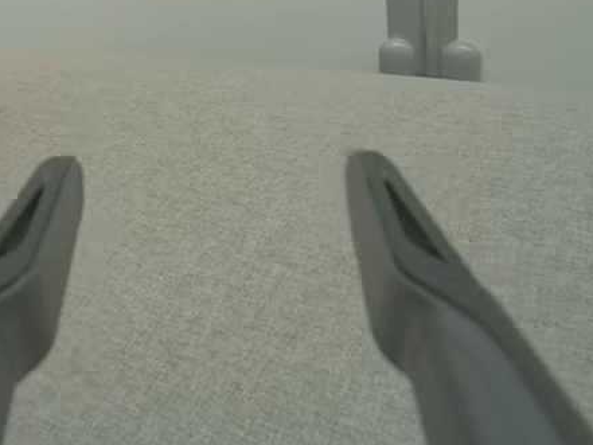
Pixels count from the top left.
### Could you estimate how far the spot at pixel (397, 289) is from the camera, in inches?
3.6 in

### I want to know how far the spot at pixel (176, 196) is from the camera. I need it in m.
0.326 m

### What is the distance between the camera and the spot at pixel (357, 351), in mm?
248 mm

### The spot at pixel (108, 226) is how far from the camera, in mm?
314 mm

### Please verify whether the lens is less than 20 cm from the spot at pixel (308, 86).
no

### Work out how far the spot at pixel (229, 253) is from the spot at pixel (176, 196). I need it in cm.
5.2 cm

